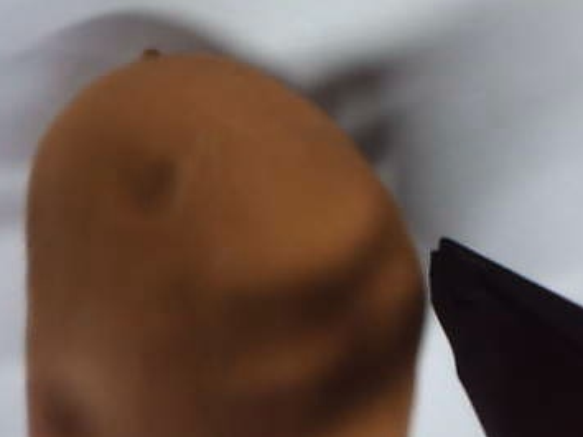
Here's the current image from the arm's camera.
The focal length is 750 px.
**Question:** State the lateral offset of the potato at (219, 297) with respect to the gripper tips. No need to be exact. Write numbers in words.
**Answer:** right: five millimetres

